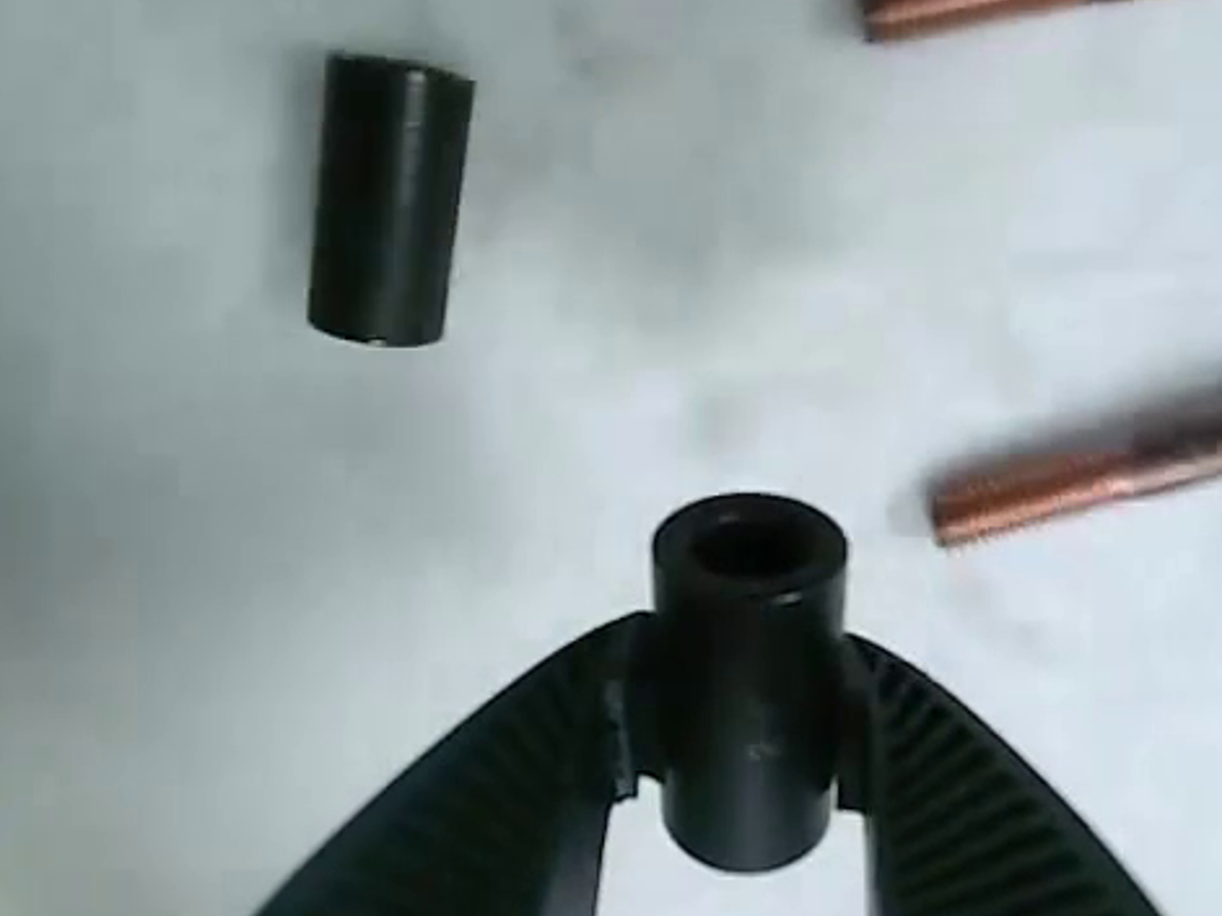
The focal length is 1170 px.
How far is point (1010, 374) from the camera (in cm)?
16.7
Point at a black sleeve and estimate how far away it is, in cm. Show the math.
Pixel: (753, 709)
Edge pixels: (716, 868), (760, 497)
Apparent span = sqrt((760 - 716)^2 + (868 - 497)^2) = 374 px
Real span ≈ 4.0 cm
Distance = focal length * real span / apparent span = 1170 * 4.0 / 374 = 12.5 cm
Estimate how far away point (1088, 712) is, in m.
0.188
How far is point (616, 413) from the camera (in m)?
0.168
